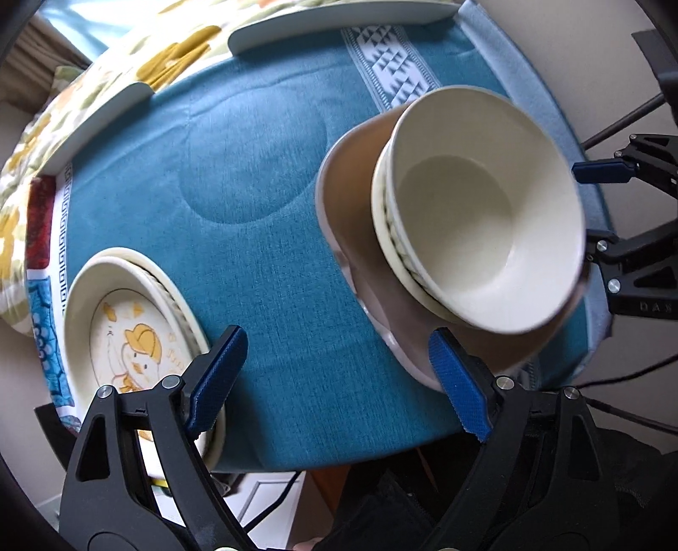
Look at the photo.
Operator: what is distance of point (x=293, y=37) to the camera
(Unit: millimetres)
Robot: 199 millimetres
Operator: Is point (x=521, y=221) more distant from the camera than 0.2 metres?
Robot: No
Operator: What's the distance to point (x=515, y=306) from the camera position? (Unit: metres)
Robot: 0.112 metres
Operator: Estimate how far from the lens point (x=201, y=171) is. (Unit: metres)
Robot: 0.187 metres
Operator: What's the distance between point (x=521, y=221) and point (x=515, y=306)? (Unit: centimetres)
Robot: 6.0 centimetres
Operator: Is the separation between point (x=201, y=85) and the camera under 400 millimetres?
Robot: Yes
